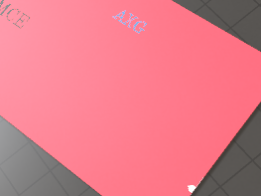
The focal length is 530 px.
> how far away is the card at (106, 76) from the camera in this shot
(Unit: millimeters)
142 mm.
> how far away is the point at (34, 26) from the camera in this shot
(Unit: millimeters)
151 mm.
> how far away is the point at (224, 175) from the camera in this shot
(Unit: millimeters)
128 mm.
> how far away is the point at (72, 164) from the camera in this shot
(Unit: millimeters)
134 mm.
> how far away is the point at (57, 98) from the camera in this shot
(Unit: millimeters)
141 mm.
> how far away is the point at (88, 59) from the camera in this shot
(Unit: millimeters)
144 mm.
